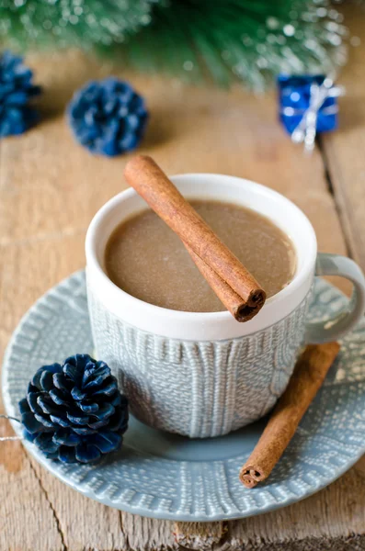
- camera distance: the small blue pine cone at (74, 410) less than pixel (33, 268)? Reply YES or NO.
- YES
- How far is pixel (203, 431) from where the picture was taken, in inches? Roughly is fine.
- approximately 15 inches
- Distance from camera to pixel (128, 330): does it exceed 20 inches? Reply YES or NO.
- NO
